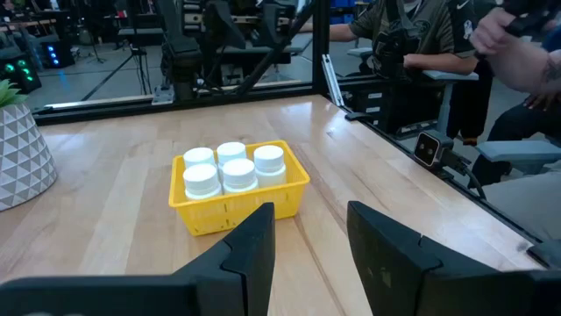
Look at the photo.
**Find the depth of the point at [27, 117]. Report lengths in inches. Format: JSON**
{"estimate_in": 14.8}

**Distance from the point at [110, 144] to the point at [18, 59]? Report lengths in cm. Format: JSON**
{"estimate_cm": 366.6}

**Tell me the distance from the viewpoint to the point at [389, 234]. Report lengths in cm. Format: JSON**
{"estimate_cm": 7.5}

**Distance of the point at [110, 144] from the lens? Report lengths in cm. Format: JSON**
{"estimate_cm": 53.2}

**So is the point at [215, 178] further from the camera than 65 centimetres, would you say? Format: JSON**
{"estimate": false}

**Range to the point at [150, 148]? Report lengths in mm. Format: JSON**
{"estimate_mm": 514}

